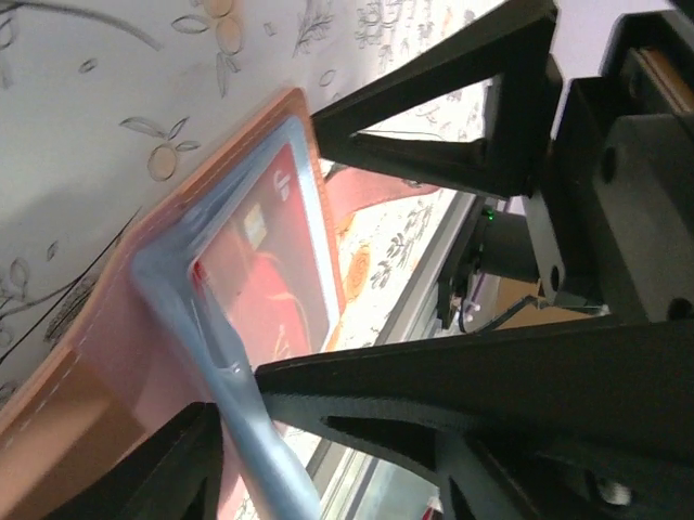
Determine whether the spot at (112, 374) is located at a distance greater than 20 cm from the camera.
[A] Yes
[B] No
B

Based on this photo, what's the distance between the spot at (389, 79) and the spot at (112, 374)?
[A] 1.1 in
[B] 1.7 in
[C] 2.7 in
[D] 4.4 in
D

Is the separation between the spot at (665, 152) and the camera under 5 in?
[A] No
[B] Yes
B

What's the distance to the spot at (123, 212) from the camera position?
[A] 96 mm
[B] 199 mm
A

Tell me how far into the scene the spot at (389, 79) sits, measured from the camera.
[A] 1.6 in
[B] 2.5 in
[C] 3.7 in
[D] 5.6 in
D

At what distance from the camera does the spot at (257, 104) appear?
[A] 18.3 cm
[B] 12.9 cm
B

